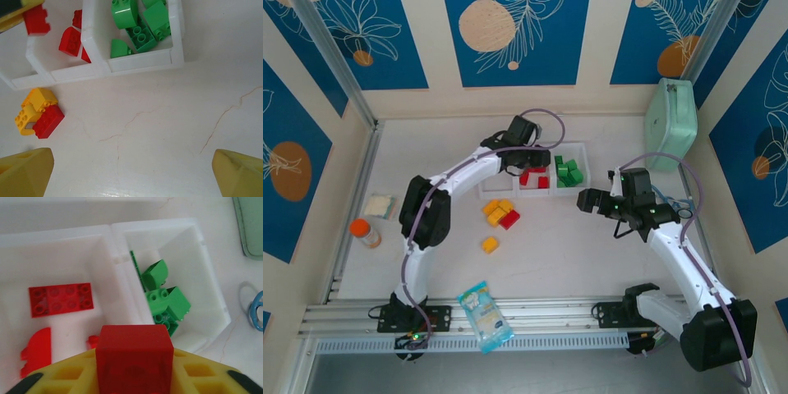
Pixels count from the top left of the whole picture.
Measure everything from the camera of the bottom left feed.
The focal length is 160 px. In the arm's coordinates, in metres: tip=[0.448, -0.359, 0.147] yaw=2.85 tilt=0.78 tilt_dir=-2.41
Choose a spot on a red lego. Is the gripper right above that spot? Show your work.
Red lego: pixel (134, 357)
Spot straight below the gripper: (134, 355)
Error right in the picture ≈ -0.013 m
Error up in the picture ≈ 0.004 m
Picture right, in the arm's axes = (cos(yaw), sin(yaw)) = (cos(2.85), sin(2.85)) = (-0.958, 0.287)
Picture up, in the arm's axes = (-sin(yaw), cos(yaw)) = (-0.287, -0.958)
Move = error right × picture right + error up × picture up = -0.013 × (-0.958, 0.287) + 0.004 × (-0.287, -0.958) = (0.011, -0.008) m
Goal = tip + move = (0.448, -0.359) + (0.011, -0.008) = (0.459, -0.367) m
Length of the move = √(0.011² + (-0.008)²) = 0.014 m
Lined up (within 0.02 m)? 0.014 < 0.02, so yes
